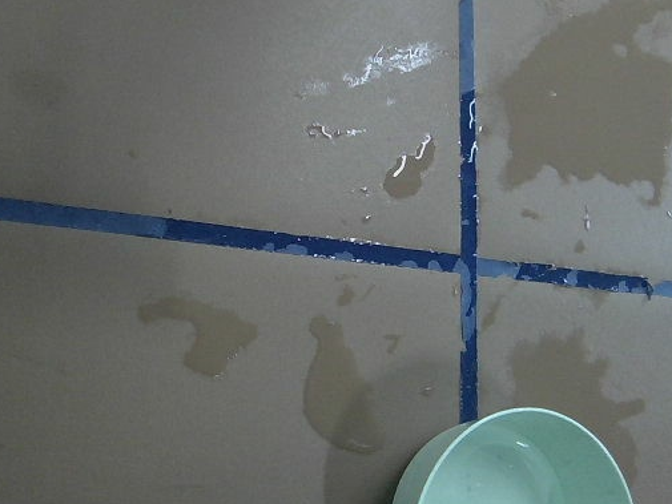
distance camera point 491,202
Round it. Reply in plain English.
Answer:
Approximately 35 centimeters.
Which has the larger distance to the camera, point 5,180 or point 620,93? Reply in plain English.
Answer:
Point 620,93 is further.
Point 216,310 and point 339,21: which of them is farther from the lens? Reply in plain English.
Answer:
Point 339,21, I'd say.
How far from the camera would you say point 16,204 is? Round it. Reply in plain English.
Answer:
It's 26 centimeters away.
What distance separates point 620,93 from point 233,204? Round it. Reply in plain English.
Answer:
26 centimeters or so.
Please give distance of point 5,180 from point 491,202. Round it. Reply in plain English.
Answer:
About 24 centimeters apart.
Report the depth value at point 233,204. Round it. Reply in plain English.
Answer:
Roughly 29 centimeters.
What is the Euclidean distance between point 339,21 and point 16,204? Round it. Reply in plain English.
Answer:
Close to 19 centimeters.
